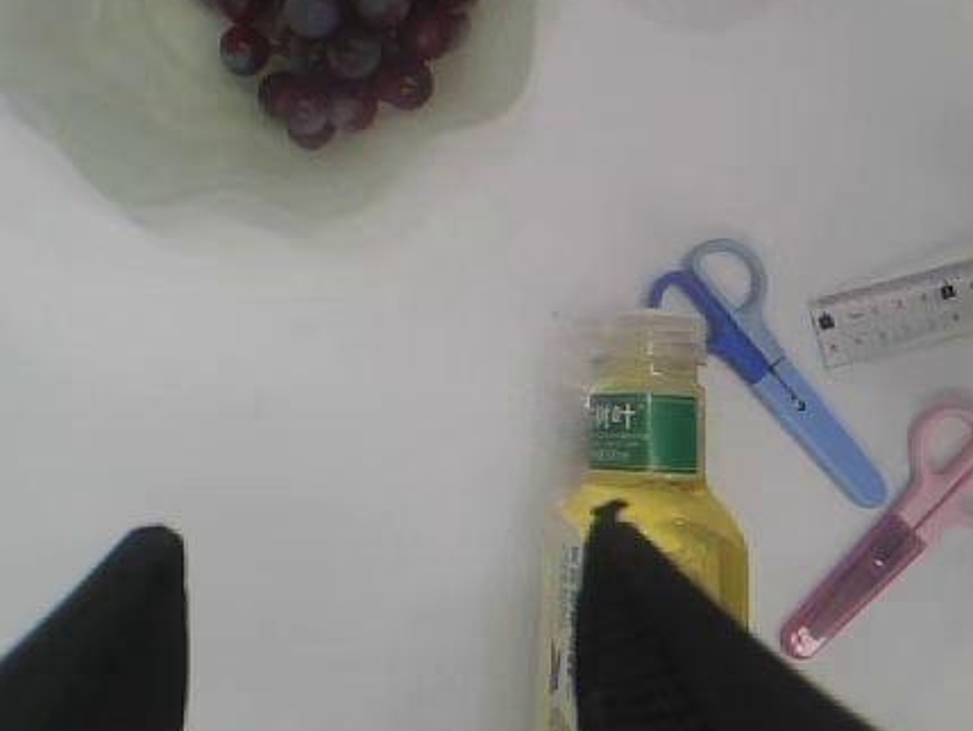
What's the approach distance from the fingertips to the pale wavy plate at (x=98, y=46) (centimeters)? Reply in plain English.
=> The pale wavy plate at (x=98, y=46) is 33.2 centimetres ahead.
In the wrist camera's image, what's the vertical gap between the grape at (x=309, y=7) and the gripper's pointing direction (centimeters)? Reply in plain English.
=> Offset is 3.3 centimetres up.
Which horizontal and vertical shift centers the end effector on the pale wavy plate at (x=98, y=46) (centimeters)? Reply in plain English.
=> 10.5 centimetres left and 1.4 centimetres up in the gripper's frame.
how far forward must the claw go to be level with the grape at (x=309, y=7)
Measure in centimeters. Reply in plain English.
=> Approx. 28.4 centimetres.
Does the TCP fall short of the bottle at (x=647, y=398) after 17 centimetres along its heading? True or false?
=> True.
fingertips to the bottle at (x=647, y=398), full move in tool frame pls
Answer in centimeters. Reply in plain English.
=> Measured from the fingertips in the gripper frame, the bottle at (x=647, y=398) lies 9.6 centimetres right, 9.8 centimetres down and 25.7 centimetres forward.
